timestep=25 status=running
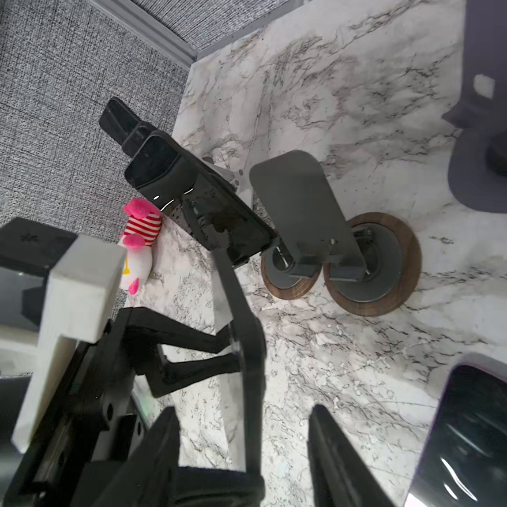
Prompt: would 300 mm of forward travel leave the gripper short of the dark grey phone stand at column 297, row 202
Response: no

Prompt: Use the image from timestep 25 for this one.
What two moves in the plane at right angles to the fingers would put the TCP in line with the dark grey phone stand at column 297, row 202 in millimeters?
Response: right: 45 mm / up: 21 mm

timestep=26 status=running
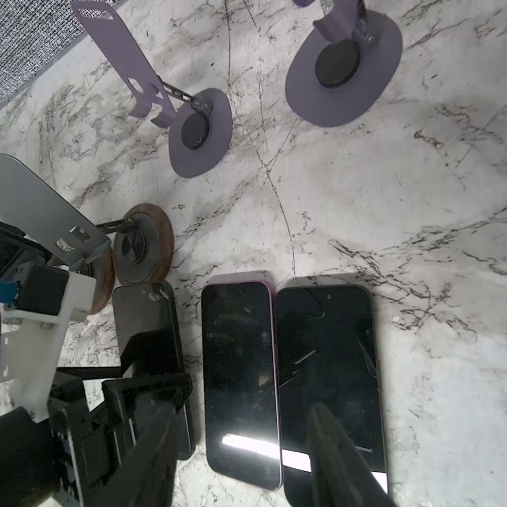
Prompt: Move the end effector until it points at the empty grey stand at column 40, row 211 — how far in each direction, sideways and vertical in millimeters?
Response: left: 163 mm / up: 6 mm

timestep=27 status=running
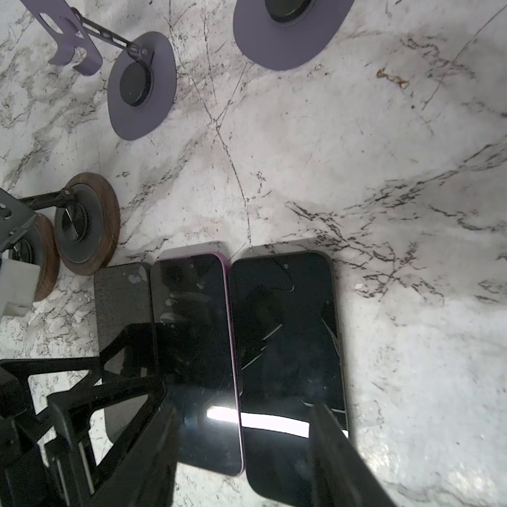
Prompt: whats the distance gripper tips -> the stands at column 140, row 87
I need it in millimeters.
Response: 251 mm

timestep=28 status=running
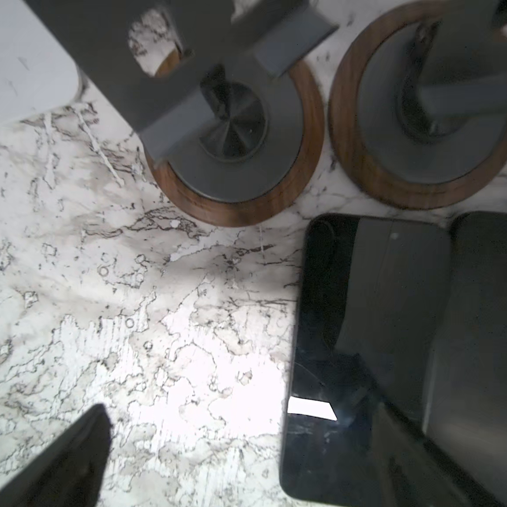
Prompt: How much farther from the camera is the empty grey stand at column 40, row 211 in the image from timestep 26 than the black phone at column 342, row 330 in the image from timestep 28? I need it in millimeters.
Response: 95 mm

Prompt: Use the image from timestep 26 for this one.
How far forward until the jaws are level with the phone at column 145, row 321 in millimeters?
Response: 176 mm

